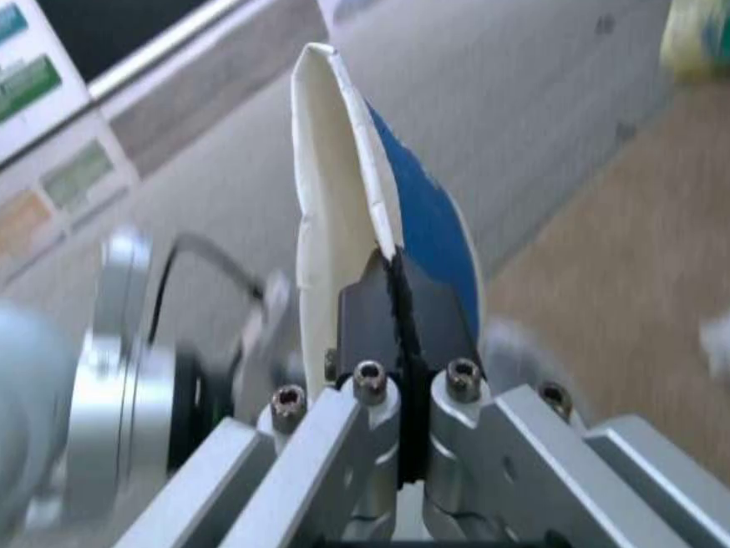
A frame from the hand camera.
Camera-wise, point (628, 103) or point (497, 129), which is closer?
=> Point (628, 103)
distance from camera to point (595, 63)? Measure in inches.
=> 47.8 inches
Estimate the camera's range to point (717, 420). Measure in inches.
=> 20.9 inches
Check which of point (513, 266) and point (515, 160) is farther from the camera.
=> Point (515, 160)
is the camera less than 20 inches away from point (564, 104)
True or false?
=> False
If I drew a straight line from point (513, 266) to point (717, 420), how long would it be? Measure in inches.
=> 15.0 inches
